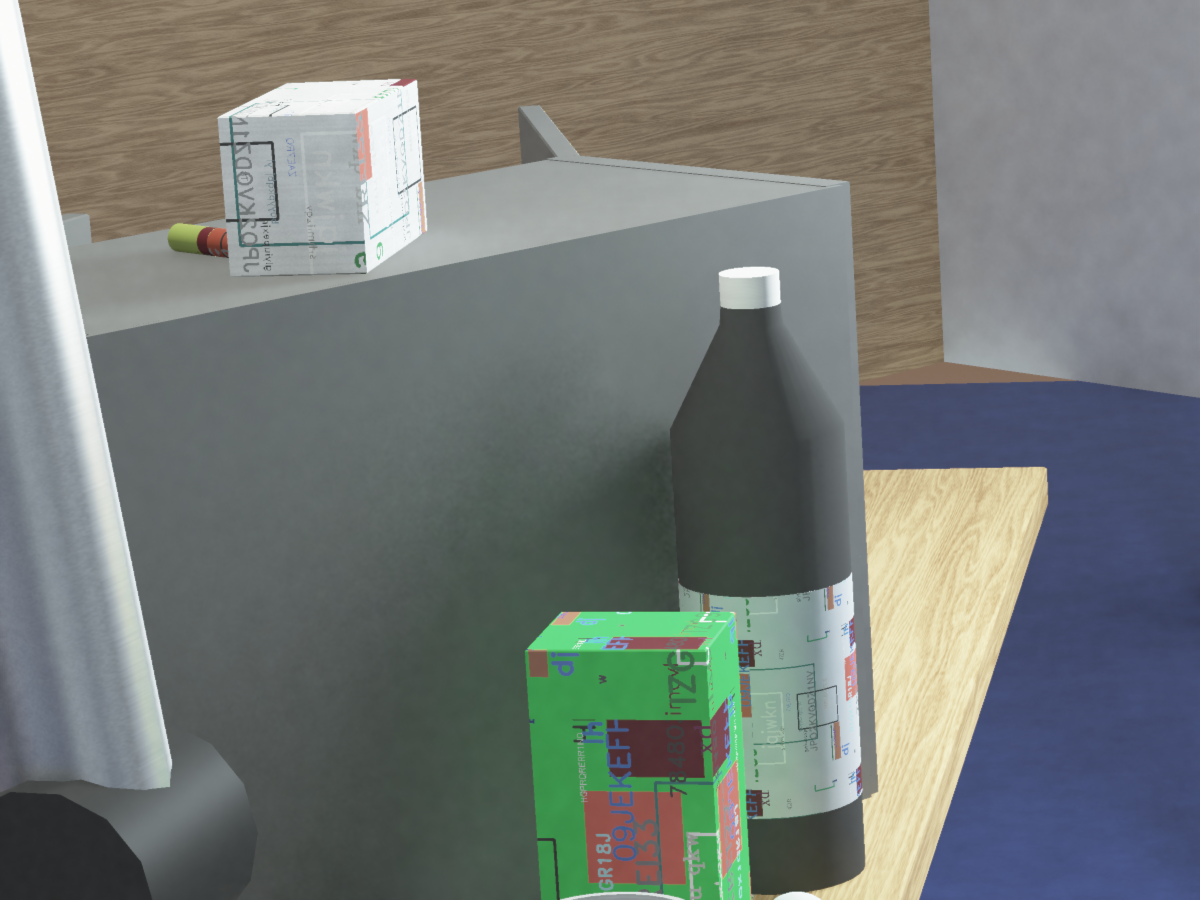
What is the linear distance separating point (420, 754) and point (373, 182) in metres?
0.280

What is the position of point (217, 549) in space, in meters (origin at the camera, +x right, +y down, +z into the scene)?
(-0.178, 0.046, 1.894)

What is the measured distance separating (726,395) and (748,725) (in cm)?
16.7

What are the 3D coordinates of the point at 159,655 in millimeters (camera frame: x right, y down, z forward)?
(-203, 95, 1879)

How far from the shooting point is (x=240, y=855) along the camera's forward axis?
5.756 ft

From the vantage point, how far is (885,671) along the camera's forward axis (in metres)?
2.460

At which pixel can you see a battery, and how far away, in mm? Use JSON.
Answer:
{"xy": [198, 240], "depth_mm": 2032}

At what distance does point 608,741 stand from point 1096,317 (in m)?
4.572

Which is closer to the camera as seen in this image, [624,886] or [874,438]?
[624,886]

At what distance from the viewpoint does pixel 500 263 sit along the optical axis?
1989mm

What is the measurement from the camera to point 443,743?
78.77 inches

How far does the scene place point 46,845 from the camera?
1.678 metres

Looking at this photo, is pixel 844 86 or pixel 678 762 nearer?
pixel 678 762

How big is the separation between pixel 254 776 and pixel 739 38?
4.414 m

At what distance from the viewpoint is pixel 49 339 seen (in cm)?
167.0

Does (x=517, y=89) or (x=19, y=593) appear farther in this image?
(x=517, y=89)

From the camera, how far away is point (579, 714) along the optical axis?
187.3 cm

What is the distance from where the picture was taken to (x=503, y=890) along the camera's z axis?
2039 mm
